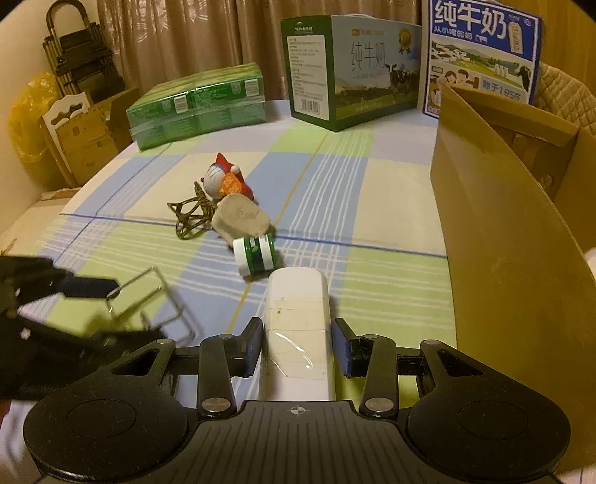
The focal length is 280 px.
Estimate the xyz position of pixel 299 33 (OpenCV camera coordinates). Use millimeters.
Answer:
(3, -360, 343)

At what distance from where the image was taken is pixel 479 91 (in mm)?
217

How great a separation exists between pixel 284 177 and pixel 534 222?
11.52 inches

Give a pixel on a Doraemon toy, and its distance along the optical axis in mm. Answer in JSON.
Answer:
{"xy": [224, 179], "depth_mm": 278}

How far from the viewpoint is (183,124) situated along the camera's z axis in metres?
0.45

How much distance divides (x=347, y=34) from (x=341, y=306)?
392mm

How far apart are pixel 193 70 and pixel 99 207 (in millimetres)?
1383

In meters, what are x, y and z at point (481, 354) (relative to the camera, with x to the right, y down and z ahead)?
(0.104, 0.055, 0.126)

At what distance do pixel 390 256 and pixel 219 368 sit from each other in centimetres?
19.7

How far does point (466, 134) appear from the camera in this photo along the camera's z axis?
171 millimetres

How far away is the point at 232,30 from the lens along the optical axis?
1046 mm

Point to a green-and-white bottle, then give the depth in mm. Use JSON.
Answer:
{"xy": [255, 255], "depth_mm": 218}

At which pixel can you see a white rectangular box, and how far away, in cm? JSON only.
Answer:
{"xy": [298, 320], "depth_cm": 14.1}

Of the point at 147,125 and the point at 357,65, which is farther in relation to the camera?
the point at 147,125

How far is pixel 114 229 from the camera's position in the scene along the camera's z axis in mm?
301

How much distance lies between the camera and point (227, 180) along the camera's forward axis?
27.5 cm

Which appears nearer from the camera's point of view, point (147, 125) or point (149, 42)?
point (147, 125)

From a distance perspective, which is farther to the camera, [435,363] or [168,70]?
[168,70]

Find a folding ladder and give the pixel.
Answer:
(78,63)

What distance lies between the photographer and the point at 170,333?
19.9 cm

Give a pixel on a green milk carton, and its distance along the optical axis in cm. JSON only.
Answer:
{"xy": [346, 71], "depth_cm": 36.2}

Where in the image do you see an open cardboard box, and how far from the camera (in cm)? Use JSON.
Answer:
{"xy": [514, 238], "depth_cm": 10.4}

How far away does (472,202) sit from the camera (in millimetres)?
167
